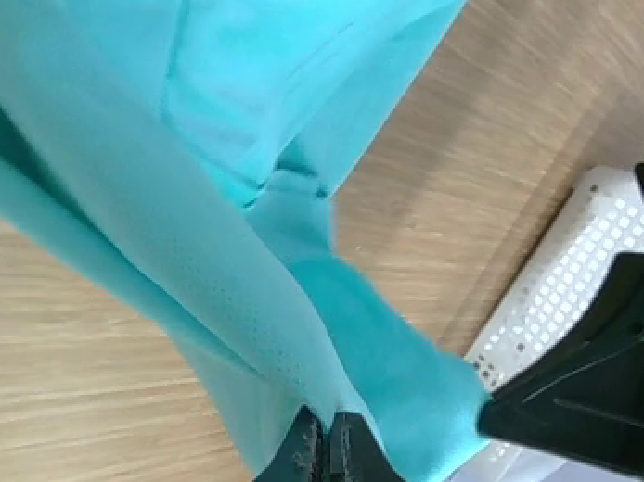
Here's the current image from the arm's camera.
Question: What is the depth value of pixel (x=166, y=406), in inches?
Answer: 15.8 inches from the camera.

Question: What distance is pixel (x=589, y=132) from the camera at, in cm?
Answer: The camera is 59.5 centimetres from pixel (x=589, y=132).

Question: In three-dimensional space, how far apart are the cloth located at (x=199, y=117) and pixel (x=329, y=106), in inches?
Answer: About 2.8 inches apart.

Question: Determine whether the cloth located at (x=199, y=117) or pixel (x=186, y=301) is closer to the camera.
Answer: Going with pixel (x=186, y=301).

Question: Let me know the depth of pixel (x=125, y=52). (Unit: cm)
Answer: It's roughly 25.6 centimetres from the lens.

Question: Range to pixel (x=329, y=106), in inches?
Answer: 13.3 inches.

